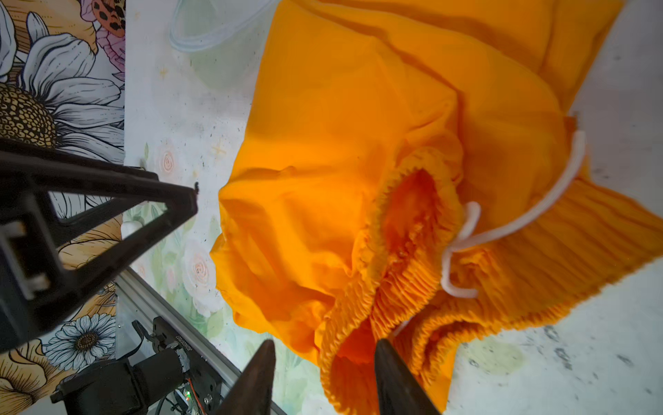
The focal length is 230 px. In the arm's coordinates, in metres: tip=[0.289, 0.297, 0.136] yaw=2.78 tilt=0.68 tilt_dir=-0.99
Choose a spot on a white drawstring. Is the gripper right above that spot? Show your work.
White drawstring: pixel (466, 241)
Going straight down, the gripper lands at: (361, 312)
Gap right in the image: about 0.047 m
Gap up in the image: about 0.037 m
Image right, in the arm's axes = (cos(yaw), sin(yaw)) = (cos(2.78), sin(2.78)) = (-0.935, 0.354)
Image up, in the arm's axes = (-sin(yaw), cos(yaw)) = (-0.354, -0.935)
Move = gap right * image right + gap up * image up = 0.047 * (-0.935, 0.354) + 0.037 * (-0.354, -0.935) = (-0.057, -0.018) m
New position = tip + move = (0.289, 0.297) + (-0.057, -0.018) = (0.232, 0.279) m
Distance to move = sqrt((-0.057)^2 + (-0.018)^2) = 0.060 m
Lined up (within 0.02 m)? 0.060 >= 0.02, so no
